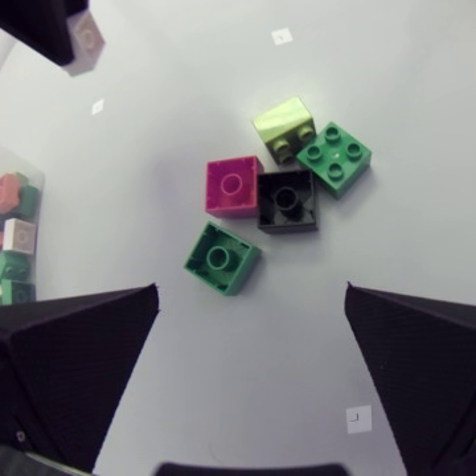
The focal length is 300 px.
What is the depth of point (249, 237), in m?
0.186
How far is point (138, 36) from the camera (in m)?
0.283
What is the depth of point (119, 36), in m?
0.298
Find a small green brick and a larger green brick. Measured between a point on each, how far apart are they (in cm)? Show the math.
Small green brick: pixel (335, 156), depth ≈ 16.2 cm
Larger green brick: pixel (224, 257), depth ≈ 17.8 cm
Offset in the image plane ≈ 8.6 cm
Depth offset = 17.8 - 16.2 = 1.6 cm
Distance = √(offset in the image plane² + depth offset²) = √(8.6² + 1.6²) = 8.7 cm
